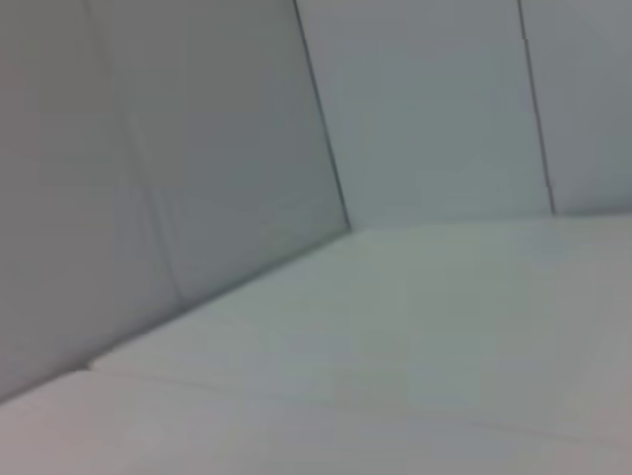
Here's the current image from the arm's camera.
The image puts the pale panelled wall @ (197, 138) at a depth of 42.0 in.
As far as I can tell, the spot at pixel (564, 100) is 37.8 in from the camera.
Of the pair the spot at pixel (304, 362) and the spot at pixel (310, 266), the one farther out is the spot at pixel (310, 266).
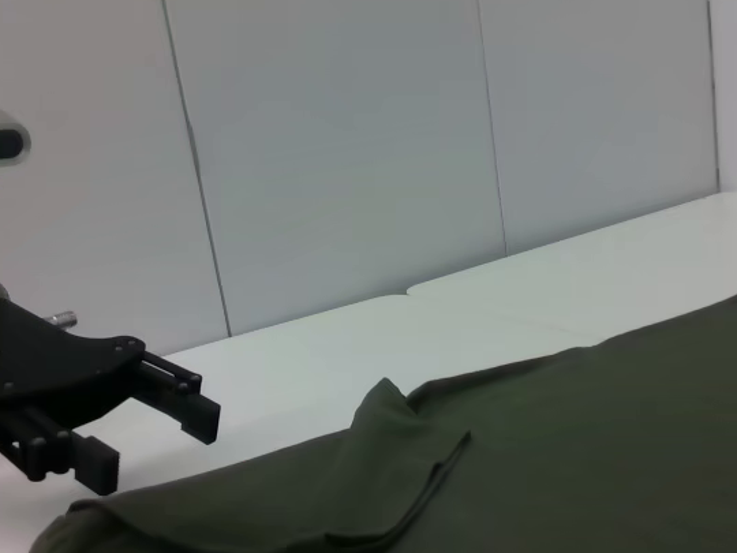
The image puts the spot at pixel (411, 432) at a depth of 21.0 in.
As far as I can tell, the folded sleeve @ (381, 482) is 18.8 in from the camera.
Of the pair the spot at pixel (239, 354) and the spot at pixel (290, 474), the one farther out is the spot at pixel (239, 354).
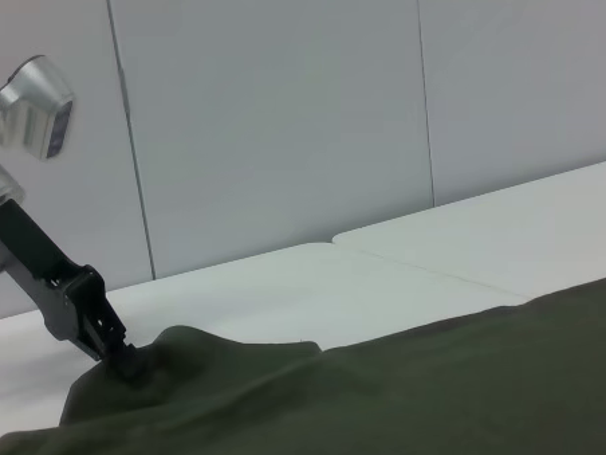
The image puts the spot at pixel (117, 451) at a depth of 18.8 in.
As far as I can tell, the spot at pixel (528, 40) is 43.0 in from the camera.
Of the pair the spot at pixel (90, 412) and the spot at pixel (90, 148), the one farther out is the spot at pixel (90, 148).
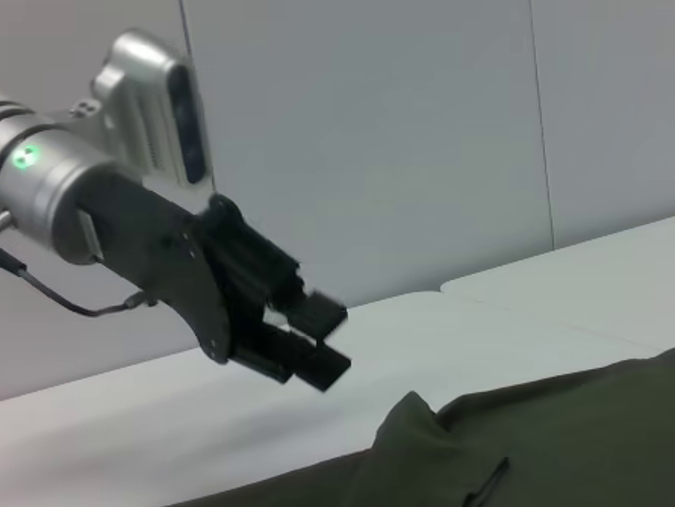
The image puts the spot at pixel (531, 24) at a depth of 39.0 in.
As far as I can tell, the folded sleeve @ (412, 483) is 19.3 in from the camera.
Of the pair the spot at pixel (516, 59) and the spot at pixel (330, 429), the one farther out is the spot at pixel (516, 59).
